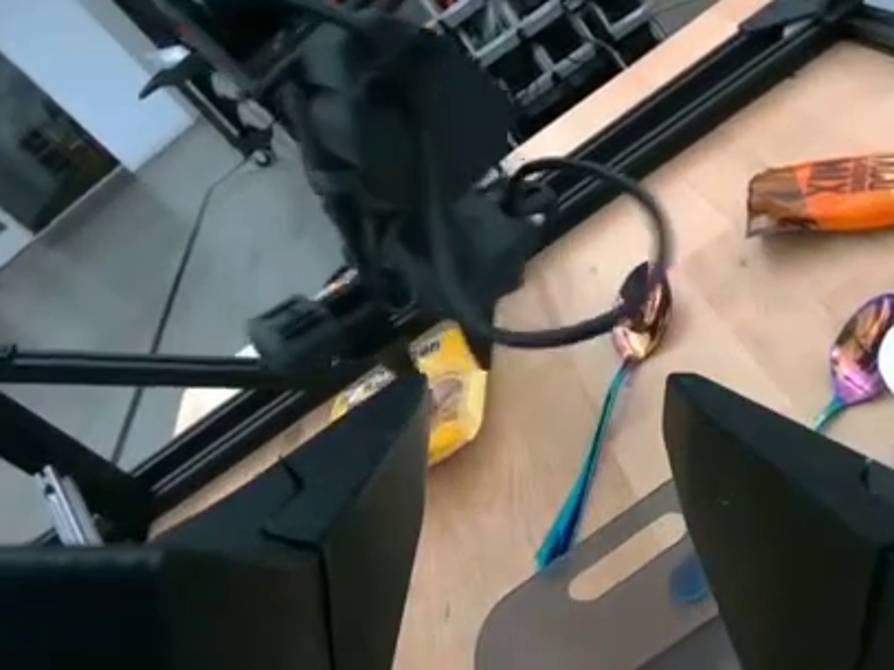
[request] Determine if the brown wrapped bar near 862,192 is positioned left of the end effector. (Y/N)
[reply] N.
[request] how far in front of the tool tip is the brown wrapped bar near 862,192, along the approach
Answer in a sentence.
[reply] Along the tool axis, the brown wrapped bar near 862,192 sits beyond the tool tip by 291 millimetres.
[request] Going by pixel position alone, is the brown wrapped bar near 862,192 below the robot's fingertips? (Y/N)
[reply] N.
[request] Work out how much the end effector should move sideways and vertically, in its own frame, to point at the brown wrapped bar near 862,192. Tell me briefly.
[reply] Shift 205 millimetres right and 37 millimetres down.
